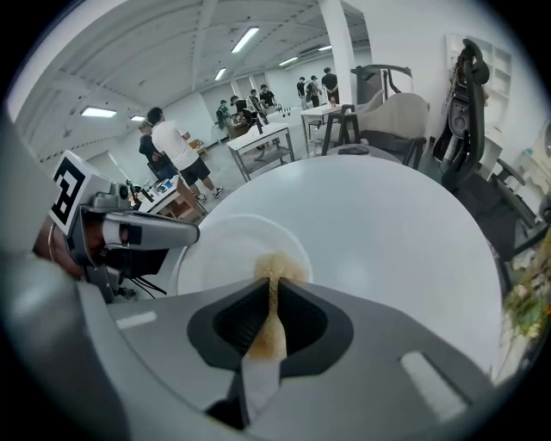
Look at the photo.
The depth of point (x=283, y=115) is 359 centimeters.
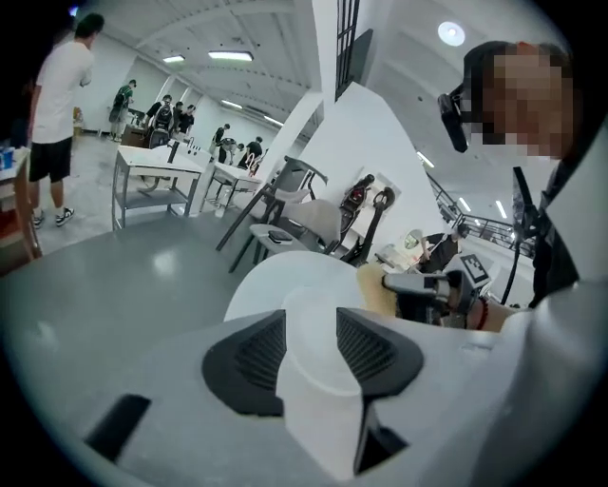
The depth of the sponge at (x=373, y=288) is 21 centimeters.
